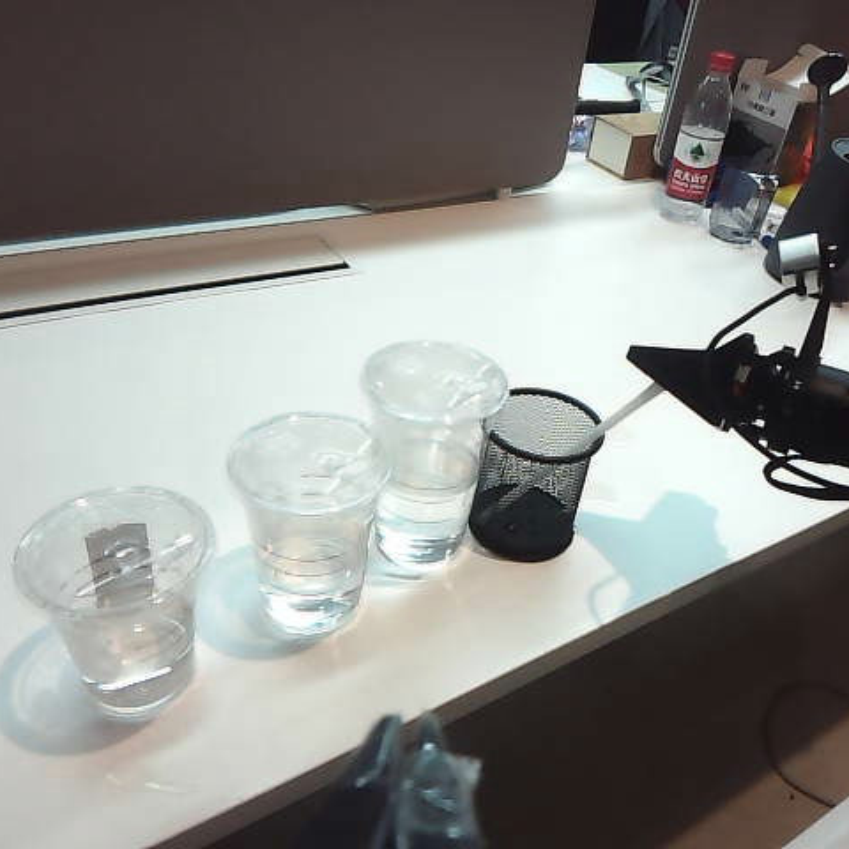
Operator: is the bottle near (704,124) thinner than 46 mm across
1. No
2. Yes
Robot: 1
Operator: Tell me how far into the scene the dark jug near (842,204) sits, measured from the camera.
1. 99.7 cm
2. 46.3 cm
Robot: 1
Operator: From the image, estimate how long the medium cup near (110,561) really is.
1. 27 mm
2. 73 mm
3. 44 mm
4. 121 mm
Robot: 4
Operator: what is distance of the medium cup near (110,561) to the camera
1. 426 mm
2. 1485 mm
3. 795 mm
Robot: 1
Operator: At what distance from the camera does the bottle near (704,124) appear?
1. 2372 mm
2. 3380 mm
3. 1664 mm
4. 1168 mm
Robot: 4
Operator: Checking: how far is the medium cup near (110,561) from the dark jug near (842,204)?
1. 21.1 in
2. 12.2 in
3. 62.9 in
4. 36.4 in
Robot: 4
